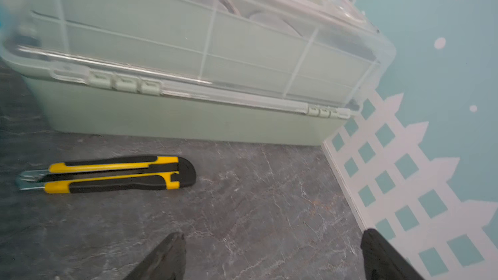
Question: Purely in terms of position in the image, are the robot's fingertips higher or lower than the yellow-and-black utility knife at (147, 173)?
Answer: lower

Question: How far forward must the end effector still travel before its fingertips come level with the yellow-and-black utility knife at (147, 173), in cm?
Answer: 15 cm

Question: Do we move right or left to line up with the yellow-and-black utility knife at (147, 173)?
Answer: left

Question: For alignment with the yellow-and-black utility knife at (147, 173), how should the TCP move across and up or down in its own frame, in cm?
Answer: 15 cm left and 8 cm down

